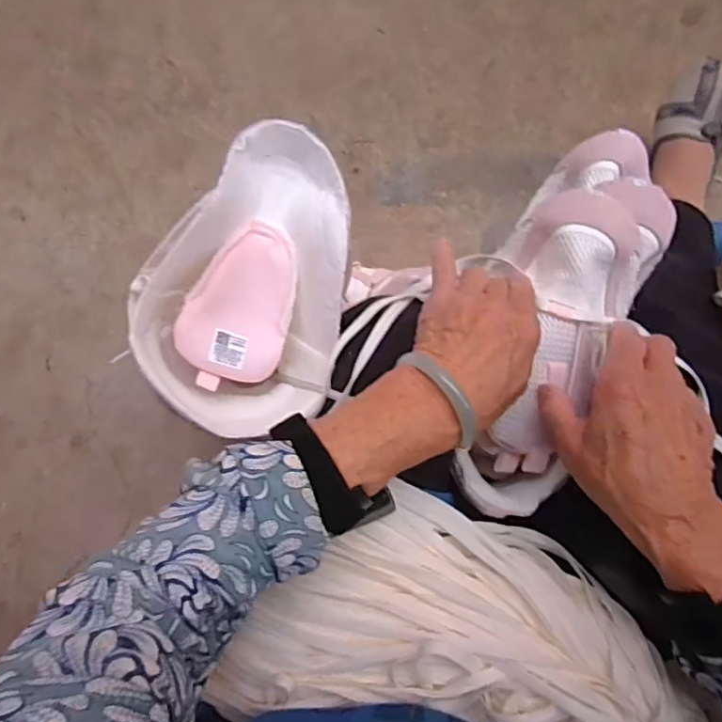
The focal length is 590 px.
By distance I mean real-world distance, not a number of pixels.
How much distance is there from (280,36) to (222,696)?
858 millimetres

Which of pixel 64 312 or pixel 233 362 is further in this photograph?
pixel 64 312

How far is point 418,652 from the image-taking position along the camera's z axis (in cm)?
35.5

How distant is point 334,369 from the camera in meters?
0.433

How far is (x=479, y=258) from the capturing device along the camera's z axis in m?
0.470

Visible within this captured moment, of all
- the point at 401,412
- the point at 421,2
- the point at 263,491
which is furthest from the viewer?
the point at 421,2

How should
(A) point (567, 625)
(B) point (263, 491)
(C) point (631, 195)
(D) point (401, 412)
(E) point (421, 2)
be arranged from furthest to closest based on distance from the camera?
(E) point (421, 2), (C) point (631, 195), (A) point (567, 625), (D) point (401, 412), (B) point (263, 491)

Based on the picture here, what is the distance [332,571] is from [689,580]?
0.205 metres

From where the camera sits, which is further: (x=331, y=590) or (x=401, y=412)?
(x=331, y=590)

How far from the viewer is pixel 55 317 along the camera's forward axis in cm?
87.7

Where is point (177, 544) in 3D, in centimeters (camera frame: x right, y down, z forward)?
(-8.9, 8.9, 28.1)

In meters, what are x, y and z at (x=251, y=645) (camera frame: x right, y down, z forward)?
(-0.070, 0.183, 0.374)

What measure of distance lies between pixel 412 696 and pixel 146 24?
96.3 centimetres

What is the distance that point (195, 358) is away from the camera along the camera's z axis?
421 millimetres

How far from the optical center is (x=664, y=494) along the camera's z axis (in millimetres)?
319

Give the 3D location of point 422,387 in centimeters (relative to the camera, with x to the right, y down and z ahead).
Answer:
(3.5, 1.6, 33.8)

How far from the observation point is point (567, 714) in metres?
0.348

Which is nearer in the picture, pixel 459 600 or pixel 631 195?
pixel 459 600

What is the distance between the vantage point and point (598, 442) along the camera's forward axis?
1.122 feet

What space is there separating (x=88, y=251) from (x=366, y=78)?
1.586ft

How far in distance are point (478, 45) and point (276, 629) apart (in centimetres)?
81.4

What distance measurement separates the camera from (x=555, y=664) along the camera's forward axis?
0.355 metres

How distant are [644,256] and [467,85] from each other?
20.31 inches
